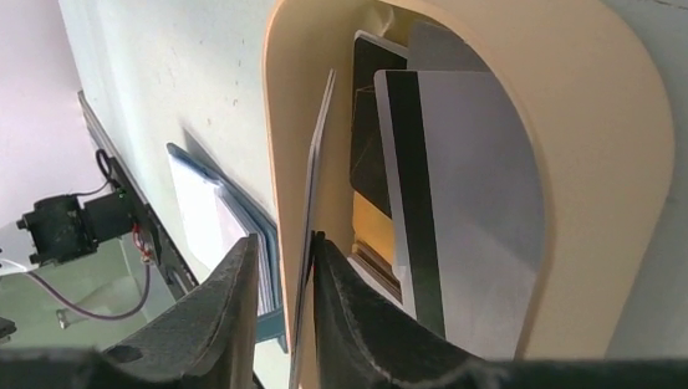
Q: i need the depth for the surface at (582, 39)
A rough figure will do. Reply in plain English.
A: Looks like 10 centimeters.
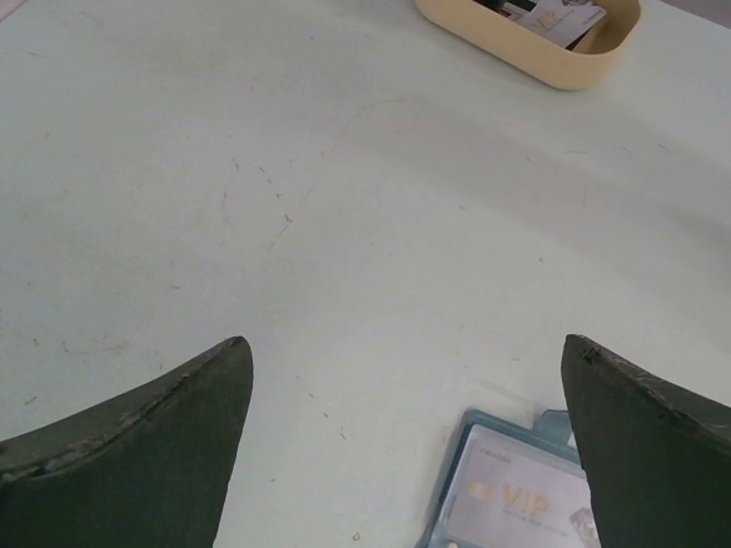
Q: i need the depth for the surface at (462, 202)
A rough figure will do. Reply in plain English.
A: Looks like 39 centimeters.
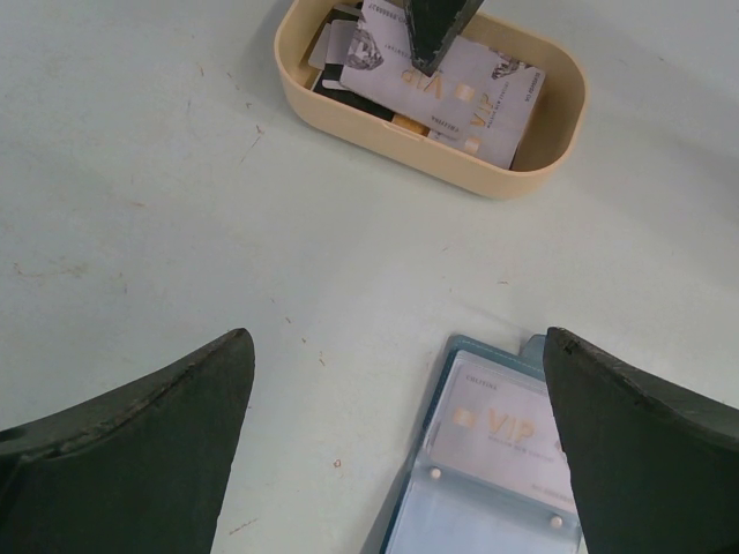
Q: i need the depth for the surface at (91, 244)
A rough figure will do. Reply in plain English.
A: Looks like 31 centimeters.
